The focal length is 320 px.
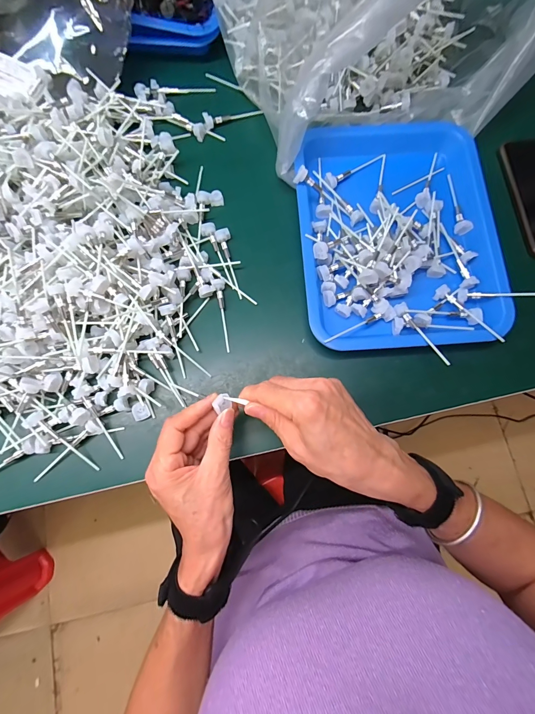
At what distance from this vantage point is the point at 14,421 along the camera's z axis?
0.33 meters

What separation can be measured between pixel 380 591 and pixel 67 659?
1262 millimetres

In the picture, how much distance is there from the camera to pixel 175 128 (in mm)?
440

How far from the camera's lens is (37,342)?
34.3cm

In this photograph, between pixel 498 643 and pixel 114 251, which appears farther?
pixel 114 251

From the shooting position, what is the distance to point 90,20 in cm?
41.6

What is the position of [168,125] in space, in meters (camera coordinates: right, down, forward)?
(-0.137, -0.318, 0.439)

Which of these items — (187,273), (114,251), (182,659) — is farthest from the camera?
(187,273)

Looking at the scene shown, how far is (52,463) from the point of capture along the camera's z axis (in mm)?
338

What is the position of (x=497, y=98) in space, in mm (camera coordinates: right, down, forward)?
(270, -304, 374)

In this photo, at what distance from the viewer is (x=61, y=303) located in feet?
1.07

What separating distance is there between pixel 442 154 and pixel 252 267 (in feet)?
0.96

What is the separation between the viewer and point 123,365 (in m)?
0.33

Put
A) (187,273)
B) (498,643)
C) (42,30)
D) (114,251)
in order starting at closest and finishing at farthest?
(498,643), (114,251), (187,273), (42,30)

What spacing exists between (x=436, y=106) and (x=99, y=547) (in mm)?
1380

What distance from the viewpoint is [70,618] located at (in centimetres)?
99.6

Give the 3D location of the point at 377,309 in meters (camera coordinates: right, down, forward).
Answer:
(0.125, -0.054, 0.362)

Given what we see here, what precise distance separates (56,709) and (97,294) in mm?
1330

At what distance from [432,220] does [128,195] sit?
1.211 feet

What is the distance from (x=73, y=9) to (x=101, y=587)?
4.505 feet

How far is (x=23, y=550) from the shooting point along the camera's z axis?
1.01m

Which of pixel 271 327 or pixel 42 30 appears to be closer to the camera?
pixel 271 327

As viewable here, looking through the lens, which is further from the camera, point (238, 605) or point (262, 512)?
point (262, 512)
